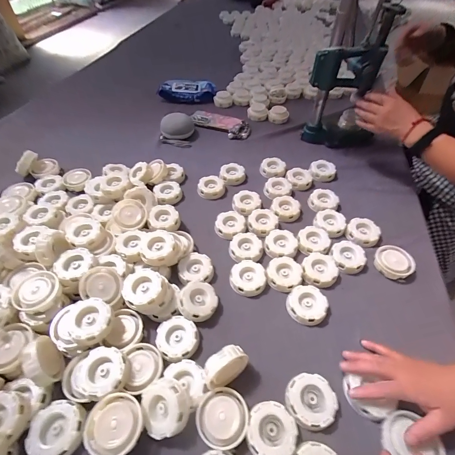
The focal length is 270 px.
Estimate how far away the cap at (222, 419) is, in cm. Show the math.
Edges: (221, 387), (221, 450)
Physical span ≈ 8.3 cm
Span in pixels = 450 - 387 = 63 px
Distance = focal length · physical span / span in pixels = 270 · 8.3 / 63 = 35.6 cm
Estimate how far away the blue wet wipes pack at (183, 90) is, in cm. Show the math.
Edges: (158, 91), (216, 93)
Physical span ≈ 20.1 cm
Span in pixels = √((216 - 158)² + (93 - 91)²) = 58 px
Distance = focal length · physical span / span in pixels = 270 · 20.1 / 58 = 93.6 cm
